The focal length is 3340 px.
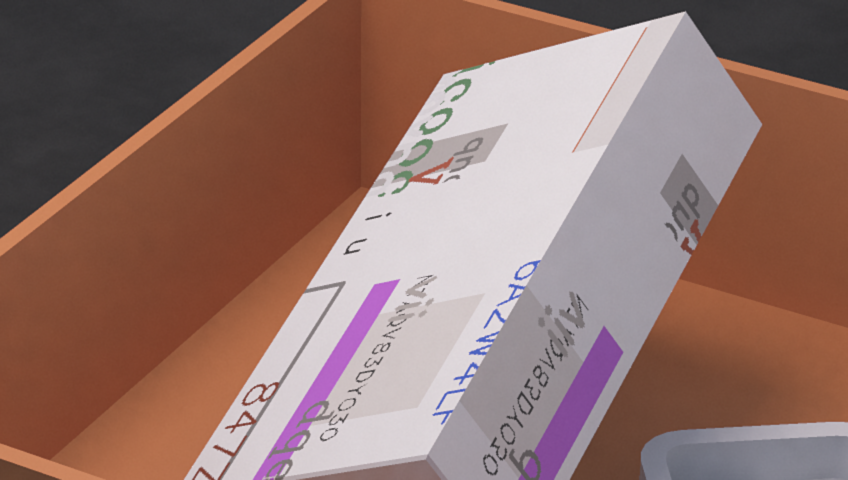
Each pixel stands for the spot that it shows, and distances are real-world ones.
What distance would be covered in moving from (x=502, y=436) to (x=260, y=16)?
0.361m

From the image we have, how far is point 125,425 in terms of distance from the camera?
2.960 feet

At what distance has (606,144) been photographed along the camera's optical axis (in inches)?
32.66

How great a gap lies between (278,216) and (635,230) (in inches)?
6.59

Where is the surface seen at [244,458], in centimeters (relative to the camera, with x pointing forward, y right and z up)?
(81.2, -4.4, -5.3)

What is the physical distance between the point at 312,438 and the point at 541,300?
6.4cm

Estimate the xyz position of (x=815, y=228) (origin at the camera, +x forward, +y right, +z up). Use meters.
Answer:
(0.938, 0.110, 0.003)

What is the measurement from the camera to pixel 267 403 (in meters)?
0.828

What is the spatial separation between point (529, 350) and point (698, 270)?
0.589ft

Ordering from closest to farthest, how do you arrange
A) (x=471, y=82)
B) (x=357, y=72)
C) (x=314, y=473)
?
1. (x=314, y=473)
2. (x=471, y=82)
3. (x=357, y=72)

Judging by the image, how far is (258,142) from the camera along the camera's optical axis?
0.946 meters

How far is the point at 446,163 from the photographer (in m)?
0.874

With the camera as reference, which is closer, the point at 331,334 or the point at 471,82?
the point at 331,334

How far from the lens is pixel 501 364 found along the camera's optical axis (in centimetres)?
78.6

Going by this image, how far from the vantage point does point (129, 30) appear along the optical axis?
110.5 centimetres

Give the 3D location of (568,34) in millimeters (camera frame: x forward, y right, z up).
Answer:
(949, 41, 58)

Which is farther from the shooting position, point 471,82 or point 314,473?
point 471,82

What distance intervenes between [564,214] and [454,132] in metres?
0.079

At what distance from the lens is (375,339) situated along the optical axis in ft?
2.692

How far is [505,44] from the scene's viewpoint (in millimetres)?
962

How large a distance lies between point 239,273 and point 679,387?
132 millimetres

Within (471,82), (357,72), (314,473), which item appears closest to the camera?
(314,473)
